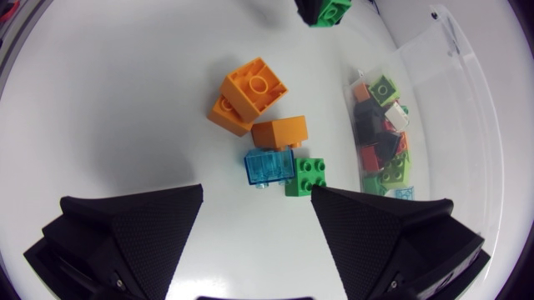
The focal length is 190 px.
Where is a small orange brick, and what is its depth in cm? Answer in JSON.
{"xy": [279, 132], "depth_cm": 13.2}
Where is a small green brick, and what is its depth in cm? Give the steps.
Pixel: (306, 177)
Endpoints: (305, 158), (305, 196)
Apparent size = 196 − 158 = 38 px
True size ≈ 3.1 cm
Distance from the camera = focal length × true size ÷ apparent size = 190 × 3.1 ÷ 38 = 15.5 cm
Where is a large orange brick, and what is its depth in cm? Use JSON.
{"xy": [251, 90], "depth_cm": 11.5}
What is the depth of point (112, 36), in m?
0.12
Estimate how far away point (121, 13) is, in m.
0.12
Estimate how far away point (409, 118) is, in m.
0.15
